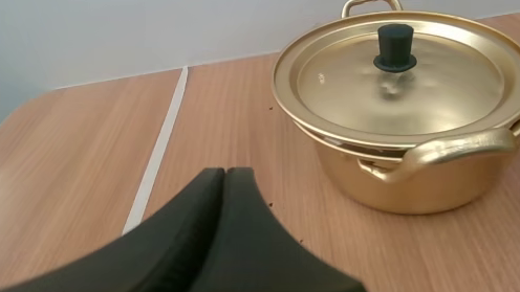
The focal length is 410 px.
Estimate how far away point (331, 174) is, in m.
0.278
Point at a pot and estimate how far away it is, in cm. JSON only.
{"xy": [414, 127], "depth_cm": 22.7}
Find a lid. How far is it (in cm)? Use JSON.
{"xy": [364, 83], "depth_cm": 26.5}
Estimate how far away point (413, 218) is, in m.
0.261
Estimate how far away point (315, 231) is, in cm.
26.7
